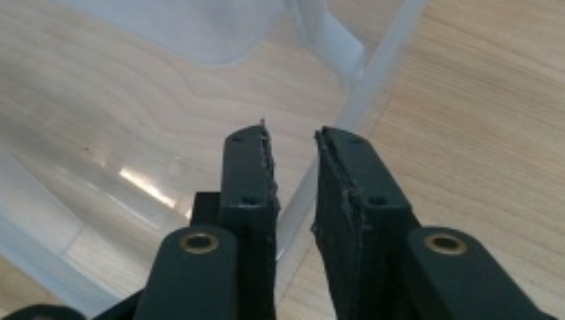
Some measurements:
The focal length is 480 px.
Input: What depth does the camera see the spot at pixel (477, 115) at, in m?
Output: Estimated at 0.238 m.
Input: How far is the spot at pixel (449, 104) from me, looking through this camera, in m?
Output: Looks like 0.241 m.
Input: What's nearer the camera in this picture, the spot at pixel (499, 246) or the spot at pixel (228, 76)?
Output: The spot at pixel (499, 246) is closer.
Input: How far does the spot at pixel (438, 197) lie from the point of view of this shot, in m?
Output: That's 0.219 m.
